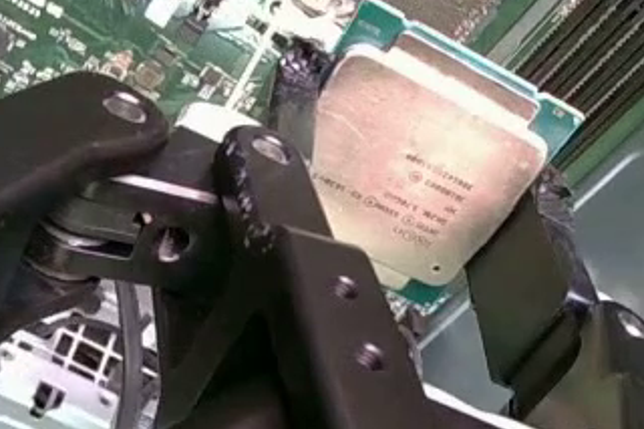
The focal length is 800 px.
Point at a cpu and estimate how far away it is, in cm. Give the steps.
Location: (429, 164)
Edges: (317, 101), (510, 213)
Size in the image = sqrt((510 - 317)^2 + (213 - 101)^2) = 223 px
Real size: about 4.2 cm
Distance = focal length * real size / size in the image = 800 * 4.2 / 223 = 15.1 cm
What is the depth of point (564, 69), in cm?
25.3
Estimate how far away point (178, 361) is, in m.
0.106
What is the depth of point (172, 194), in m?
0.105
